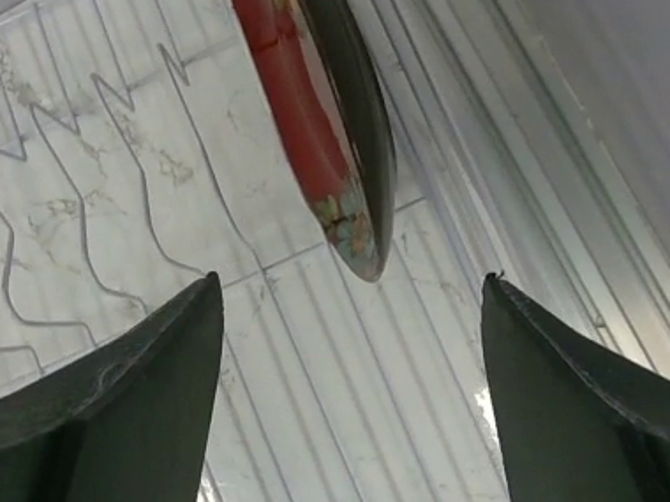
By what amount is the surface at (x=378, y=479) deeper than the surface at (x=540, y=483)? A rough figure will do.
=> 23 centimeters behind.
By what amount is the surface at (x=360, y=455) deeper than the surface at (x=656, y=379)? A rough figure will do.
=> 25 centimeters behind.
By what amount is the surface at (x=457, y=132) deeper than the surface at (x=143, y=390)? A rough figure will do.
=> 24 centimeters behind.
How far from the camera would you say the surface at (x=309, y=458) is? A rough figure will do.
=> It's 34 centimeters away.
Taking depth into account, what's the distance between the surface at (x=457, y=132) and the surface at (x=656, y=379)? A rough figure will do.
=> My estimate is 25 centimeters.
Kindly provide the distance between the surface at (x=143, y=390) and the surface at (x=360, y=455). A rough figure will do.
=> Around 26 centimeters, point to point.
